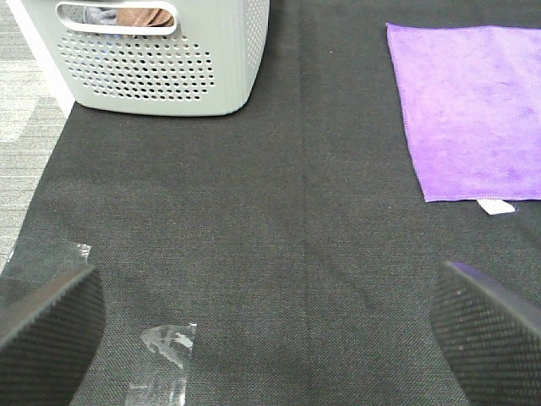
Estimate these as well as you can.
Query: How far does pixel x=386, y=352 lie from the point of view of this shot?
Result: 0.303 metres
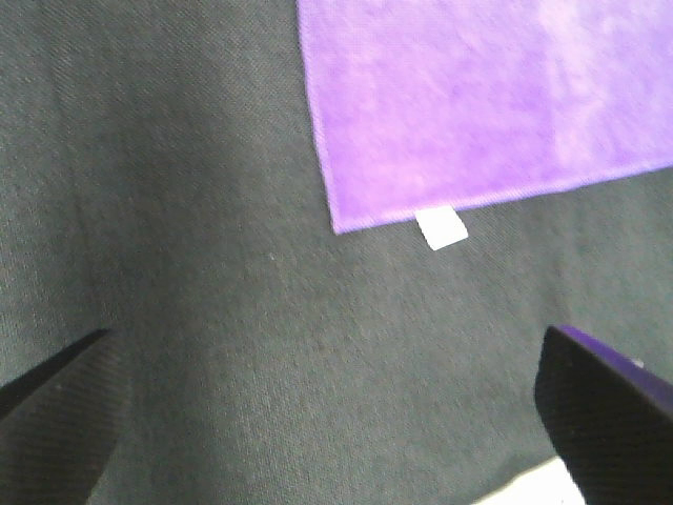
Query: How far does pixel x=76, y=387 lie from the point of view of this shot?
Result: 0.097 metres
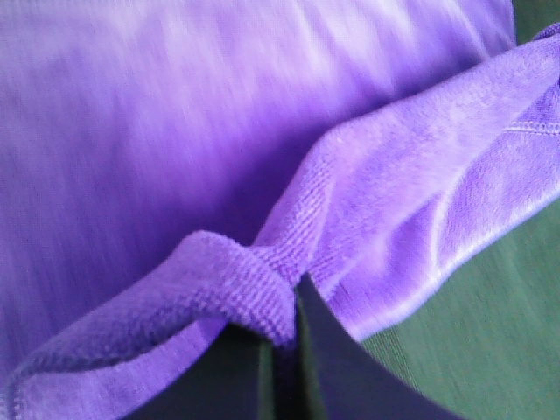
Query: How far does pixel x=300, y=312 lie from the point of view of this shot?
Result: 0.093 metres
